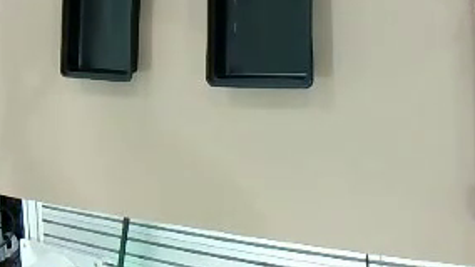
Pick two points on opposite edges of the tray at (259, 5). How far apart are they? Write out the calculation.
Real size ≈ 12.6 cm
Edges: (209, 5), (311, 5)
Apparent size = 311 - 209 = 102 px
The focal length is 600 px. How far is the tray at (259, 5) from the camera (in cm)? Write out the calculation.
Depth = focal length · real size / apparent size = 600 · 12.6 / 102 = 74.1 cm
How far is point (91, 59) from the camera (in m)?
0.86
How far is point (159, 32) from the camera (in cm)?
79.7
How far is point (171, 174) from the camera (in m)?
0.81
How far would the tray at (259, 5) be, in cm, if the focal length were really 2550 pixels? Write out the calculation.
Depth = focal length · real size / apparent size = 2550 · 12.6 / 102 = 315.0 cm
